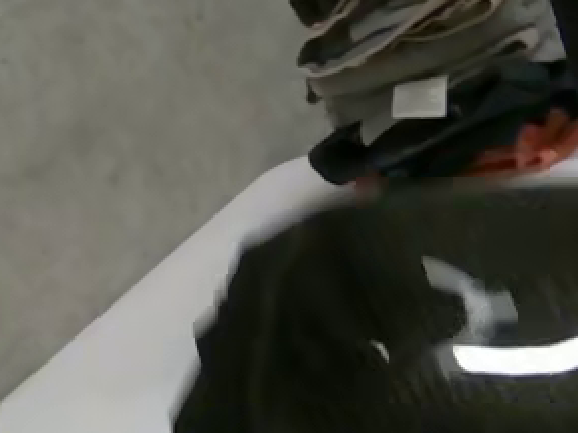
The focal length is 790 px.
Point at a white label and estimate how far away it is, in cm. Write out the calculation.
Location: (417, 97)
Edges: (393, 96), (446, 96)
Apparent size = 446 - 393 = 53 px
Real size ≈ 4.3 cm
Distance from the camera = focal length * real size / apparent size = 790 * 4.3 / 53 = 64.1 cm
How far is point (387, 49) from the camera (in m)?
0.646
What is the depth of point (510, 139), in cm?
61.7
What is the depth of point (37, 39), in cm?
79.6
